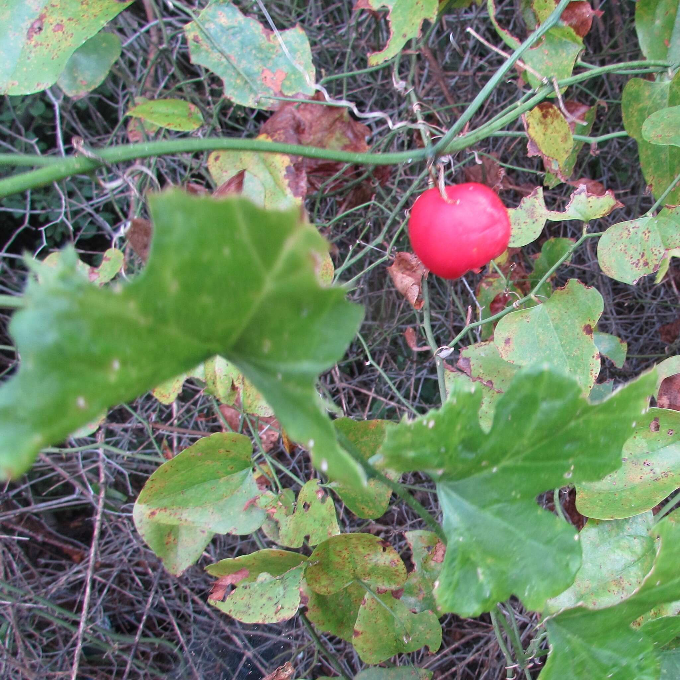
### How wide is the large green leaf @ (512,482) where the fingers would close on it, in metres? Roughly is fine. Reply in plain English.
The span of the large green leaf @ (512,482) from edge to edge is 0.07 metres.

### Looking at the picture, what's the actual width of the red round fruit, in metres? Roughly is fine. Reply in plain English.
Side to side, the width of the red round fruit is about 0.03 metres.

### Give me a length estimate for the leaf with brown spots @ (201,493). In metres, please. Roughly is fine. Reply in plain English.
Along its longest axis, the leaf with brown spots @ (201,493) measures 0.05 metres.

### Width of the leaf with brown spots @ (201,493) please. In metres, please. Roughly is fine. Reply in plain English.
The leaf with brown spots @ (201,493) has a width of 0.03 metres.

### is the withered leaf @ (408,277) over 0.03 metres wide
nope

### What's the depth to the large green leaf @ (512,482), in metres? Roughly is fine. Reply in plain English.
Seen from the camera, the large green leaf @ (512,482) lies at a depth of 0.23 metres.

